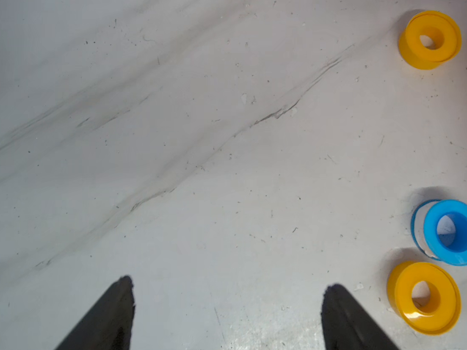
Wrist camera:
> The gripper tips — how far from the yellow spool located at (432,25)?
33.6 cm
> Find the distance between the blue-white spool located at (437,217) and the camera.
25.9 cm
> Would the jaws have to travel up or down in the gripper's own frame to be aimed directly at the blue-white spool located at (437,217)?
down
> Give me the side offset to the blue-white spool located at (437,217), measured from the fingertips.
right by 18.2 cm
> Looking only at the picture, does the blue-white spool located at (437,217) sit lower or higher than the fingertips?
higher
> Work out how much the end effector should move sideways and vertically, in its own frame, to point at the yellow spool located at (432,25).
right by 20.7 cm, up by 5.2 cm
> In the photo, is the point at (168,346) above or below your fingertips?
below
